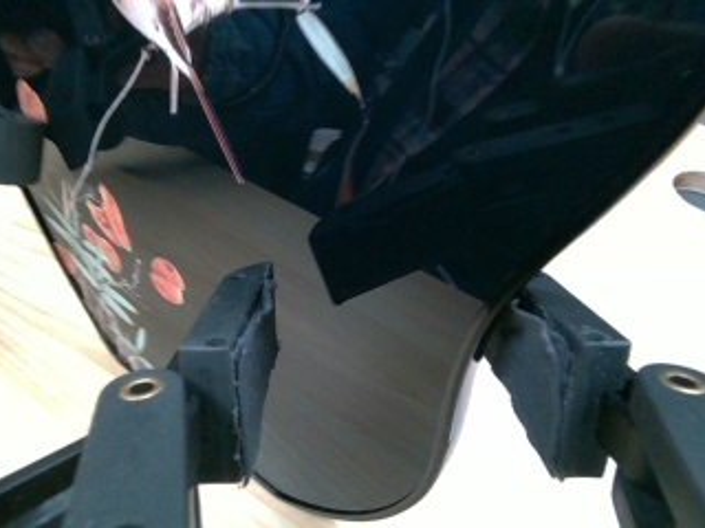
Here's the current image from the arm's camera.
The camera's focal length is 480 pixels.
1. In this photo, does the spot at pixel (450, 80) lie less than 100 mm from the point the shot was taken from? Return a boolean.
true
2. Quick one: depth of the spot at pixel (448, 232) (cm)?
approximately 8 cm
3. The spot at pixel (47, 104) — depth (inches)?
approximately 5 in
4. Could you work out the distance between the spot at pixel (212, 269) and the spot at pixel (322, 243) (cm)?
approximately 4 cm
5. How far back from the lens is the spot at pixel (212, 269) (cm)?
approximately 11 cm
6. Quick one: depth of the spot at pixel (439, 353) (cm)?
approximately 9 cm
